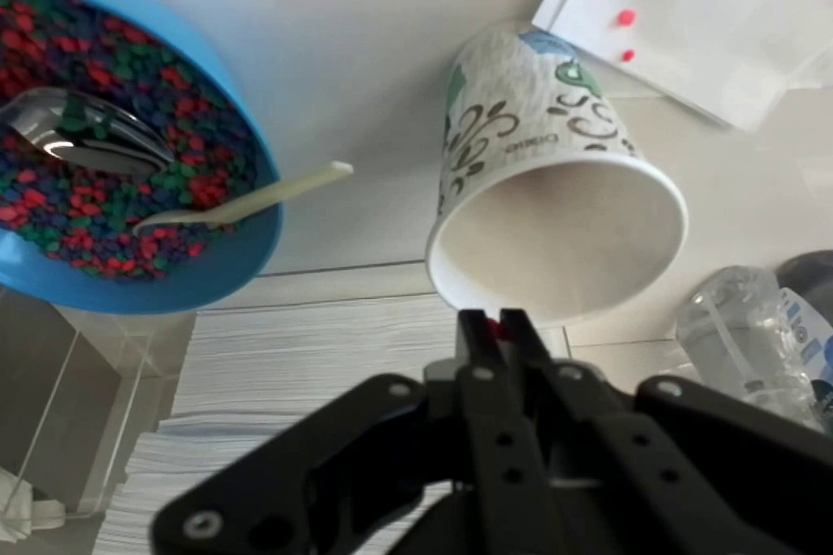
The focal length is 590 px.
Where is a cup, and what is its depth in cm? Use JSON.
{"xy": [540, 122], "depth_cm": 19.6}
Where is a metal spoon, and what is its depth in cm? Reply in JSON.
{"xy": [80, 134], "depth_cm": 25.6}
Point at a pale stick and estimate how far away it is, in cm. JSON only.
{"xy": [281, 193], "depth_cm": 23.3}
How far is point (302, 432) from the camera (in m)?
0.105
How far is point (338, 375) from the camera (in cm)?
36.1
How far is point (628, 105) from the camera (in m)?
0.289
